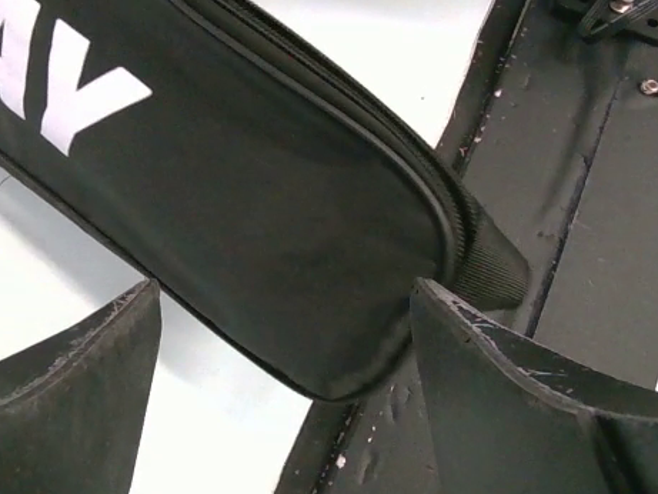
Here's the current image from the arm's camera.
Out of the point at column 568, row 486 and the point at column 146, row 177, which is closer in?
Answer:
point at column 568, row 486
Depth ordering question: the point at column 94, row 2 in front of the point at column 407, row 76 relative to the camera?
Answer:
yes
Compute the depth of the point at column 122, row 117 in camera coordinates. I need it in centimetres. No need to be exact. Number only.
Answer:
18
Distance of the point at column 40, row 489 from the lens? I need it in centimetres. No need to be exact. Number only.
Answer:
8
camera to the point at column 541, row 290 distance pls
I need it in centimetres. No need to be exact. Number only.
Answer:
28
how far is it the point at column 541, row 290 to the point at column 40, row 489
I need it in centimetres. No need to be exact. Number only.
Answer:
25
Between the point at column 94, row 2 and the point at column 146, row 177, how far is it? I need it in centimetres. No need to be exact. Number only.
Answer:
6
